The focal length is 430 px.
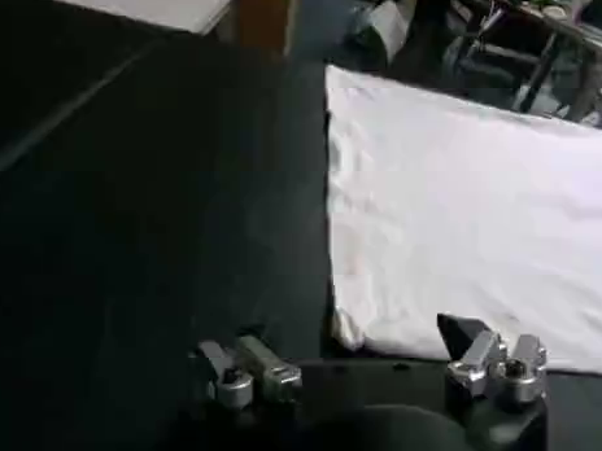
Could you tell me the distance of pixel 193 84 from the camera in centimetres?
55.5

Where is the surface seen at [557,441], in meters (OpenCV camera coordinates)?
(0.145, 0.123, 0.229)

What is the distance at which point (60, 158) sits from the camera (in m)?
0.38

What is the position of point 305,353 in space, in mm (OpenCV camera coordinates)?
(3, 77, 259)

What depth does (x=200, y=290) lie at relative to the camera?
0.945 feet

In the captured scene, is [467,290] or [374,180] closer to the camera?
[467,290]

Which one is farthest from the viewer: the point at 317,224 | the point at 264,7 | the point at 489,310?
the point at 264,7

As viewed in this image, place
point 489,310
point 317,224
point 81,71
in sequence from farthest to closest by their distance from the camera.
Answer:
point 81,71
point 317,224
point 489,310

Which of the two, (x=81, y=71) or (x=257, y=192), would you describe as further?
(x=81, y=71)

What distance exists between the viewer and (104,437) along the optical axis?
0.675ft

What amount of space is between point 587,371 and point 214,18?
90.4 centimetres

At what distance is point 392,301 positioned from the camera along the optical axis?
29.7 cm

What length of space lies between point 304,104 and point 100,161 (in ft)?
0.88

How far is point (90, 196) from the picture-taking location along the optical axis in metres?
0.35

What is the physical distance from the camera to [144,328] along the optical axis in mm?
258

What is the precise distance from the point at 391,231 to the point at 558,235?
0.18 m

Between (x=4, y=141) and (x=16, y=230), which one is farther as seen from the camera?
(x=4, y=141)

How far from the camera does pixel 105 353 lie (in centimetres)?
24.1

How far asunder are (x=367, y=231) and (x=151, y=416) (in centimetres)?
21.3

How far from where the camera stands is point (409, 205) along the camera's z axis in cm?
40.2

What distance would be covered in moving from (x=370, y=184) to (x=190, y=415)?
27.3 centimetres

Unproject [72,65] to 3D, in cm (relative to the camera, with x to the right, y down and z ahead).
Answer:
(-27.6, -19.4, 54.3)

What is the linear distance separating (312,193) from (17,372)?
254 millimetres
